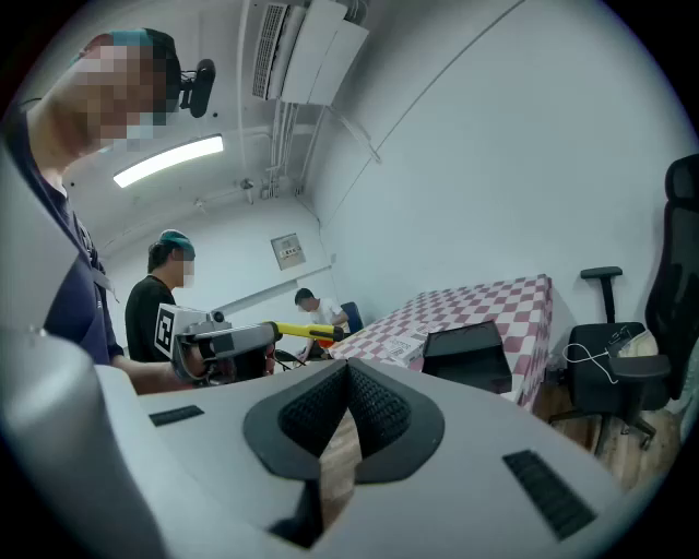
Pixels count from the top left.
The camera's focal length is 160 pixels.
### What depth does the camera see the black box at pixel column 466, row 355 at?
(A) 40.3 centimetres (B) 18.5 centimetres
(A) 40.3 centimetres

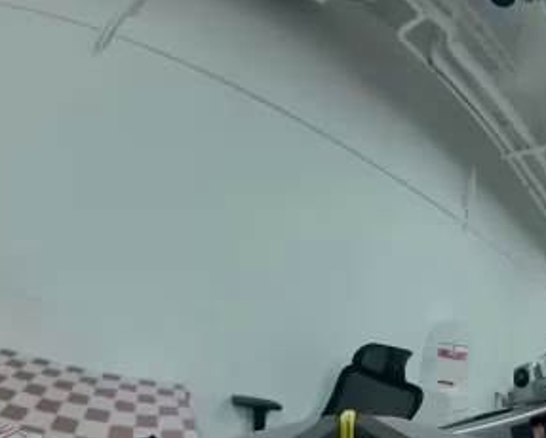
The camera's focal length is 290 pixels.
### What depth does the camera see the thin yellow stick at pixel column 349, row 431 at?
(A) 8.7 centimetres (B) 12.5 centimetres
(A) 8.7 centimetres

